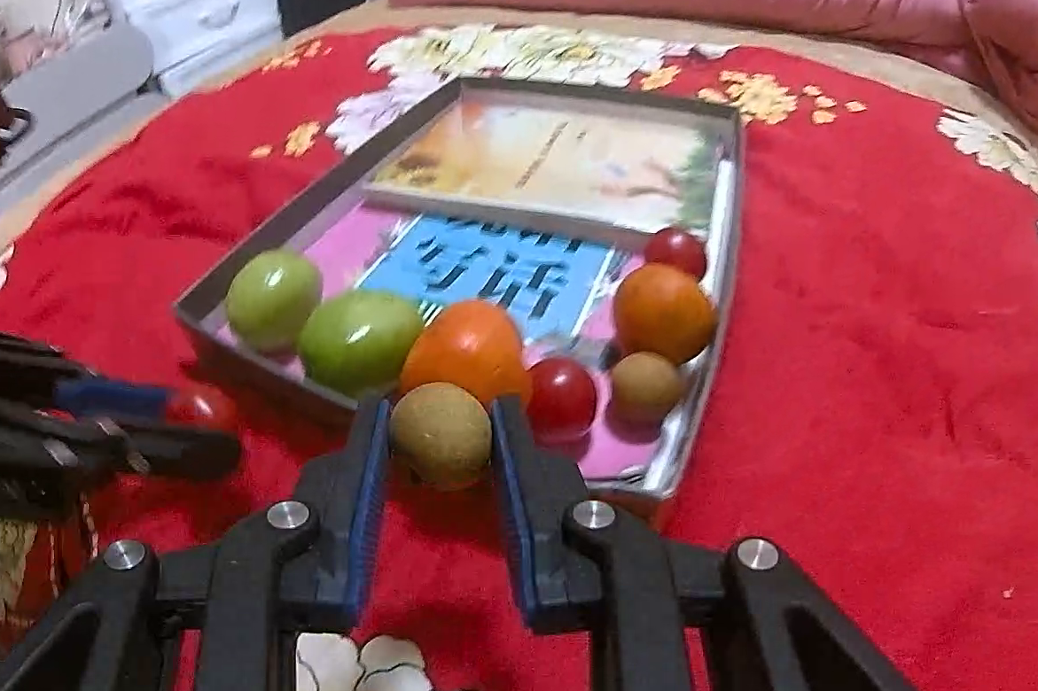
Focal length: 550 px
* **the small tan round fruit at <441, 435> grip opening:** 2.3 cm.
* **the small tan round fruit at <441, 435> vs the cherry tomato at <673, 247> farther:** The cherry tomato.
